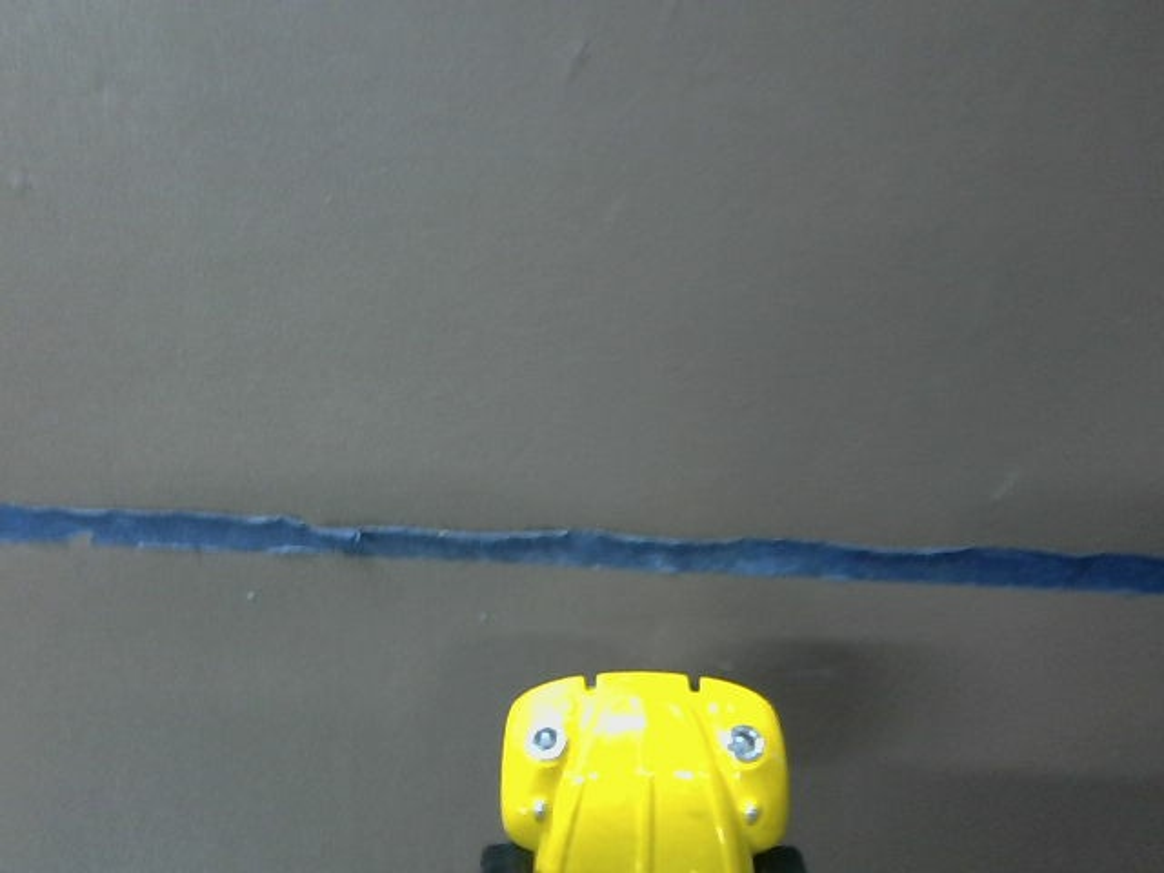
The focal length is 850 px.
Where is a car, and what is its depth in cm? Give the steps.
Pixel: (632, 772)
Opposite edges: (501, 772), (786, 772)
Apparent size = 786 - 501 = 285 px
Actual size: about 4.8 cm
Distance from the camera = focal length * actual size / apparent size = 850 * 4.8 / 285 = 14.3 cm
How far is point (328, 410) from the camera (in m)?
0.198
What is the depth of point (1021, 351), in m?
0.187
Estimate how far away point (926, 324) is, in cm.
18.6
